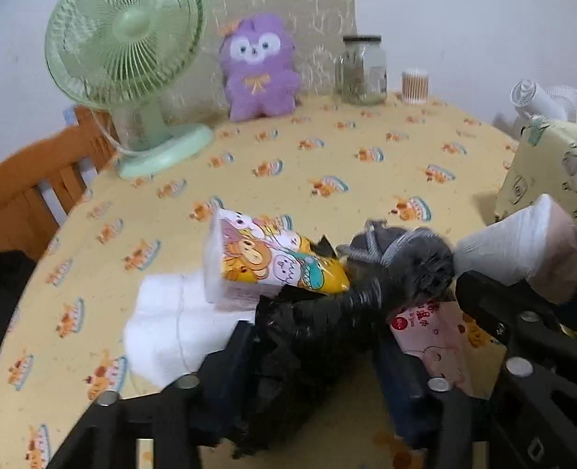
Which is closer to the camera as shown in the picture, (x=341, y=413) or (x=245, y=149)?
(x=341, y=413)

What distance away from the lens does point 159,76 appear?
29.6cm

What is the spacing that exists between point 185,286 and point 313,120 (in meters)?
0.369

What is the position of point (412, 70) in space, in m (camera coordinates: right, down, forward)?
(0.235, -0.331, 0.459)

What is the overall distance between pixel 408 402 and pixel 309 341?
0.149ft

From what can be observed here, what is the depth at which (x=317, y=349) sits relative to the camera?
0.098 m

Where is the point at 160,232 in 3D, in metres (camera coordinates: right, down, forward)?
(-0.121, -0.003, 0.251)

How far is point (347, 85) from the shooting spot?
479mm

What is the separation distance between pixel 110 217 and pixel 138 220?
0.058 meters

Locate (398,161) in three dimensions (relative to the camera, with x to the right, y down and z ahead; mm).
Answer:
(121, -83, 294)

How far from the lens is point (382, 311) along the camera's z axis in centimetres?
10.1

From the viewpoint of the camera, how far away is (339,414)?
0.368ft

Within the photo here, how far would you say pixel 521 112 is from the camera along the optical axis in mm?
486

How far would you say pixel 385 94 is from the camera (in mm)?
486

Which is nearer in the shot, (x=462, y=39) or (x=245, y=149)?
(x=245, y=149)

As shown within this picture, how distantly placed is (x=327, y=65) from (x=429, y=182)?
0.425m

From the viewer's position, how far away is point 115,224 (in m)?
0.282

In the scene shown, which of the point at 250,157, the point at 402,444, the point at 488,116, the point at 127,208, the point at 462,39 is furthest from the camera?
the point at 488,116

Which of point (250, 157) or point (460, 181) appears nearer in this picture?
point (460, 181)

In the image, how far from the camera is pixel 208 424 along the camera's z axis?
0.201ft

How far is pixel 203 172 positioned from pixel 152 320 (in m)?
0.241

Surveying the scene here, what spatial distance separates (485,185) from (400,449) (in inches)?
10.18

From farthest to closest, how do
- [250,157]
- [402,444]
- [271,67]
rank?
[271,67]
[250,157]
[402,444]
